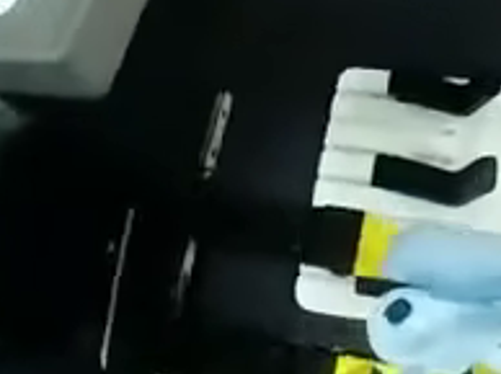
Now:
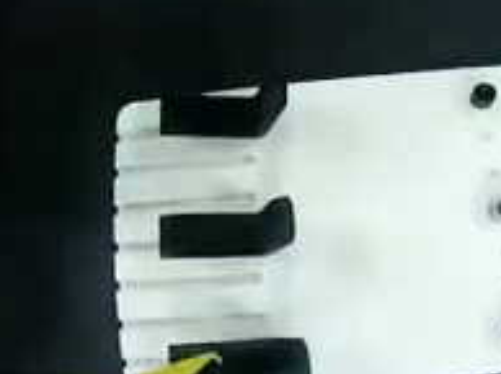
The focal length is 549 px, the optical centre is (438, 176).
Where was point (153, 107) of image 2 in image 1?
[380, 74]
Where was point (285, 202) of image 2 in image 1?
[490, 160]
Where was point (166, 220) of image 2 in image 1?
[381, 158]
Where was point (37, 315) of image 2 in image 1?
[219, 221]
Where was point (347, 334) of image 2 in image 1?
out of view
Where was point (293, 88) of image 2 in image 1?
out of view
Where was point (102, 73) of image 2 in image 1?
[325, 40]
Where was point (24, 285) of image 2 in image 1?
[212, 192]
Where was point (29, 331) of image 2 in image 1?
[206, 233]
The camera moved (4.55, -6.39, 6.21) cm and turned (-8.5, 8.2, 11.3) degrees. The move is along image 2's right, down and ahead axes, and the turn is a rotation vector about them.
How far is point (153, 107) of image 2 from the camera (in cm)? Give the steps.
Match in image 1: (380, 74)
Lens distortion: too large to triangulate
Depth by eye ≈ 26.5 cm
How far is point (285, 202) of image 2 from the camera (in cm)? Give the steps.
Match in image 1: (490, 160)
Lens distortion: small
With the camera's turn undone = (490, 160) rotated by (8.5, -8.2, -11.3) degrees = (400, 76)
Parallax in y = 76 − 202 = -126 px
Pixels from centre = 76 − 176 = -100 px
Depth = (focal length × move down − pixels from centre × move ahead) / parallax = (549 × (-6.39) − (-100) × 6.21) / (-126) = (-3508.11 − (-621)) / (-126) = -2887.11 / (-126) = 22.9 cm
